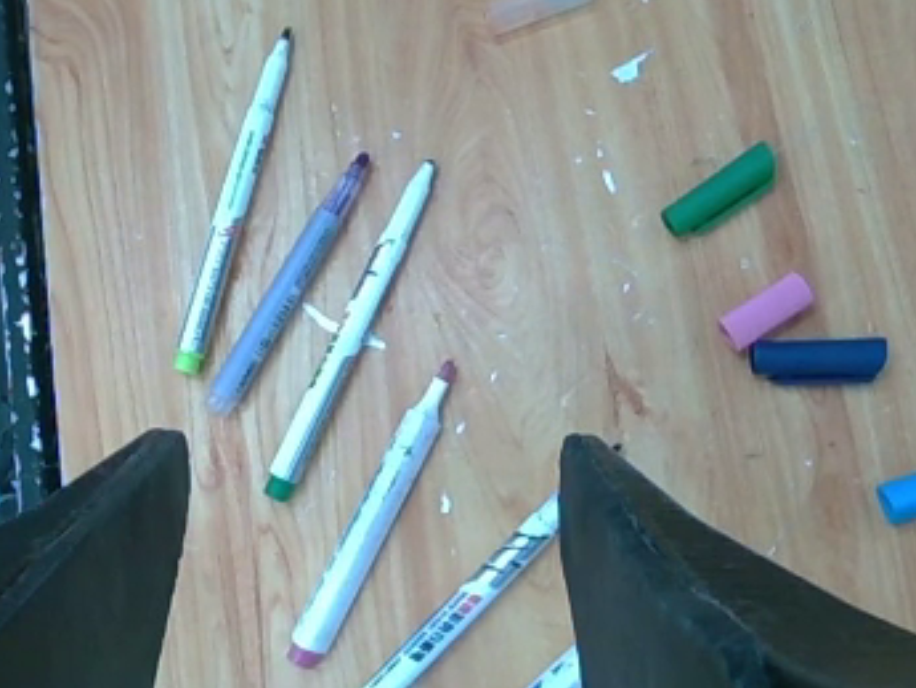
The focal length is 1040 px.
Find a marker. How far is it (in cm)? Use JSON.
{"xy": [258, 120], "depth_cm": 37.8}
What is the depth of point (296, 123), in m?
0.385
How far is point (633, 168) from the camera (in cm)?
36.2
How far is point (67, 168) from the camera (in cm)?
39.6
